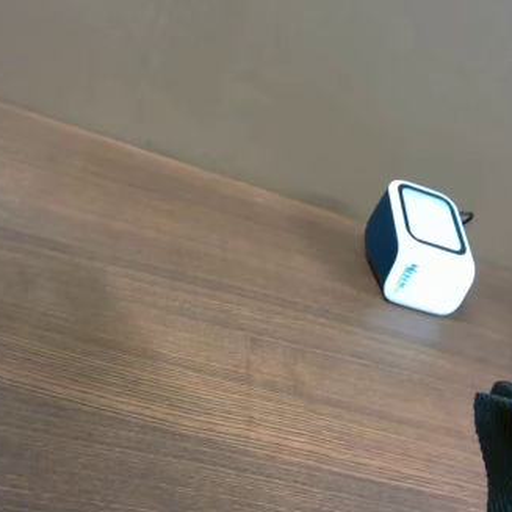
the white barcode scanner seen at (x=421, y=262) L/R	Right.
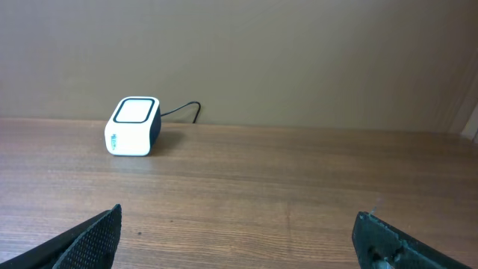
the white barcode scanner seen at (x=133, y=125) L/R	Left.
